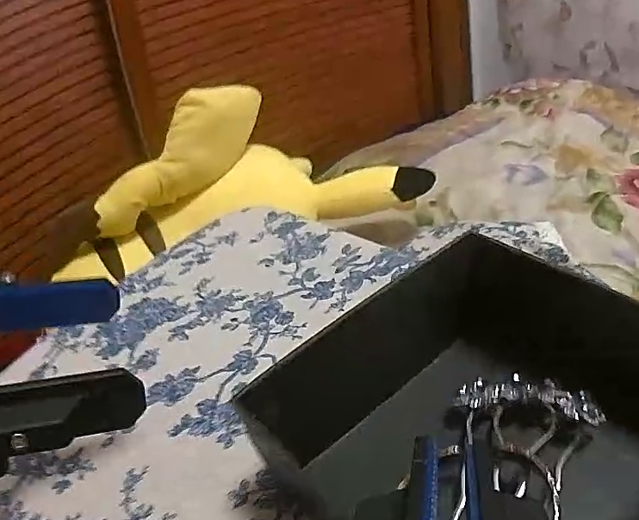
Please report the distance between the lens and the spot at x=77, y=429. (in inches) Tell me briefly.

The spot at x=77, y=429 lies at roughly 5.2 in from the camera.

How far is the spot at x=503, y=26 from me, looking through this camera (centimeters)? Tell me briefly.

The camera is separated from the spot at x=503, y=26 by 198.9 cm.

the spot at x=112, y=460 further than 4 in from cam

yes

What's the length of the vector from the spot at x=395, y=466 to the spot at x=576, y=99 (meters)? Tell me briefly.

Going straight from the spot at x=395, y=466 to the spot at x=576, y=99 covers 1.191 m.

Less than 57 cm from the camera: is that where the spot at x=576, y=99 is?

no

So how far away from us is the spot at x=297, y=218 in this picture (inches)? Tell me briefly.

Relative to the camera, the spot at x=297, y=218 sits at a depth of 15.4 in.

